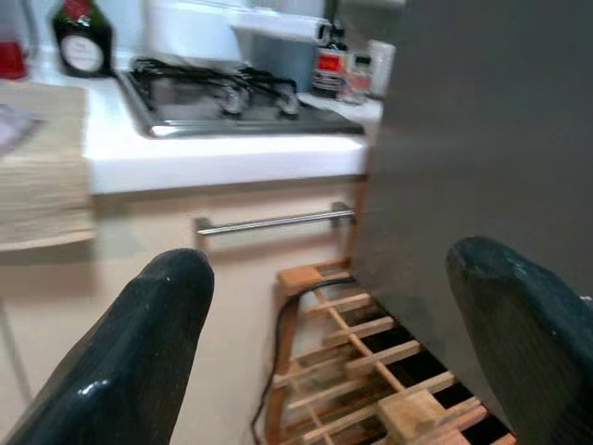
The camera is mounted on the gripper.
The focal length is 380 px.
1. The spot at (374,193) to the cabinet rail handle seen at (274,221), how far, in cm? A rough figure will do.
12
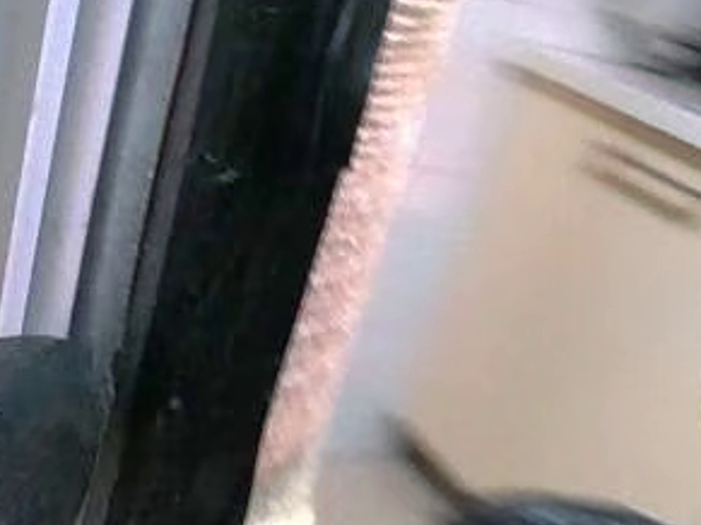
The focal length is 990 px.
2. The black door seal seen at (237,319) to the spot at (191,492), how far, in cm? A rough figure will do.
2
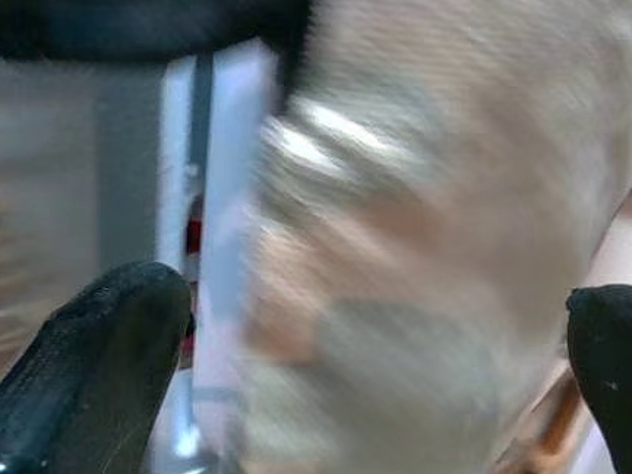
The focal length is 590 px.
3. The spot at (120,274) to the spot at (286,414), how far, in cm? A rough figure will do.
8
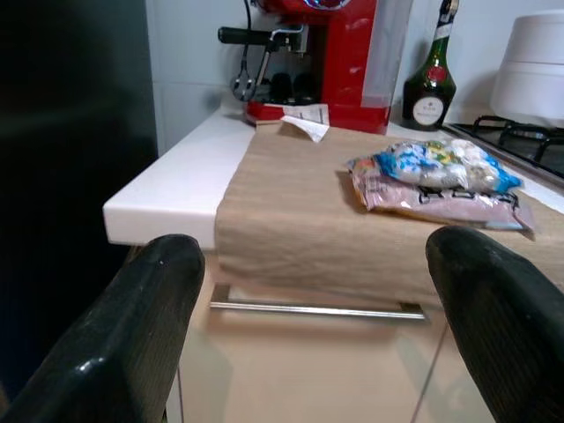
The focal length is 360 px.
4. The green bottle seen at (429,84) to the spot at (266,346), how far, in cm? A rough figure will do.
57
